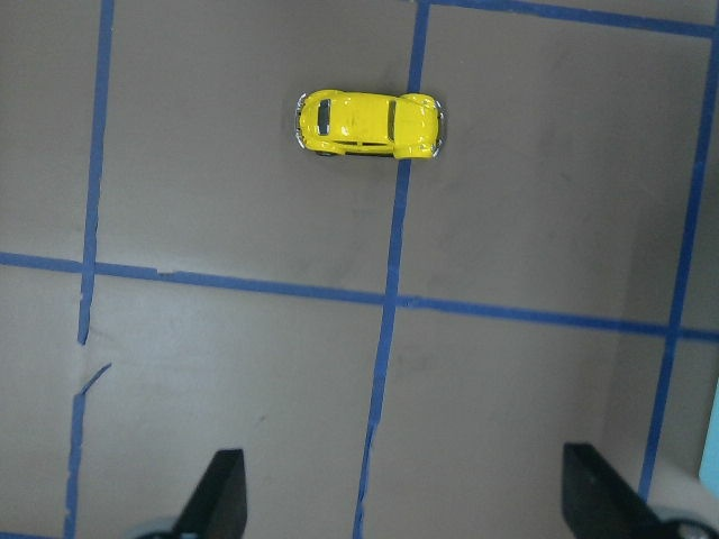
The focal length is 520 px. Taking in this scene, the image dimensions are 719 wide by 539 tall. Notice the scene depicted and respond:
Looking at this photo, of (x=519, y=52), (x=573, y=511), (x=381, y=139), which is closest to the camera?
(x=573, y=511)

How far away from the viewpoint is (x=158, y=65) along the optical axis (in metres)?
0.41

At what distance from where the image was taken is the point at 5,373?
1.411 ft

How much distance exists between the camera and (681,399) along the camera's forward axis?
0.44 m

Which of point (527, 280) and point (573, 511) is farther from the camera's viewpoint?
point (527, 280)

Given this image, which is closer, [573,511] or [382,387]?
[573,511]

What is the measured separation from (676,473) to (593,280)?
7.37 inches

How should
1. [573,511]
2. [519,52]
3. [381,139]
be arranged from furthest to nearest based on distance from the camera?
[519,52], [381,139], [573,511]

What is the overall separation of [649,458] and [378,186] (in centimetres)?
33.0

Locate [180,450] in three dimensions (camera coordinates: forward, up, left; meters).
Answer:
(0.439, -0.157, 0.157)

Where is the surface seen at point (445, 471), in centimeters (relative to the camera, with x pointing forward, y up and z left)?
(44.4, -17.6, -6.8)

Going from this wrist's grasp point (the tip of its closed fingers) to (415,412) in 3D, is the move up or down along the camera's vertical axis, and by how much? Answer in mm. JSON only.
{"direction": "down", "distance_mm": 64}

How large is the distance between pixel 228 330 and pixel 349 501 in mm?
180

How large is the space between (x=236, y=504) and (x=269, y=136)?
33.0 cm

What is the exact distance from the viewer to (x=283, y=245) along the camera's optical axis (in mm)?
425

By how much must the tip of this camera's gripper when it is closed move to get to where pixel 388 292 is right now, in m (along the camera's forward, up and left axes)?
(0.270, 0.038, -0.007)

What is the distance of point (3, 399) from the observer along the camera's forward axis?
43.2cm

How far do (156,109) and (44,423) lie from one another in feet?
0.92

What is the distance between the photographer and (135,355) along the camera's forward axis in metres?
0.43

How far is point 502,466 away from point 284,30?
403 millimetres

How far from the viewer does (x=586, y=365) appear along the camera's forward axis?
0.44 m

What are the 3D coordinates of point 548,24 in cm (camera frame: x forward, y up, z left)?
(41.2, 19.2, -14.5)

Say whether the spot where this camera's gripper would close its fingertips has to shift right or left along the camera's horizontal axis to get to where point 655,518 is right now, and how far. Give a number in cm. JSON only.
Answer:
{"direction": "right", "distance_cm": 5.2}

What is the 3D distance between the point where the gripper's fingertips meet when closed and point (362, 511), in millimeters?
325

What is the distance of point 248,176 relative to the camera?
16.51 inches

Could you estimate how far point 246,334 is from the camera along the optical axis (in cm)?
43.0

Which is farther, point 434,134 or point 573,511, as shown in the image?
point 434,134
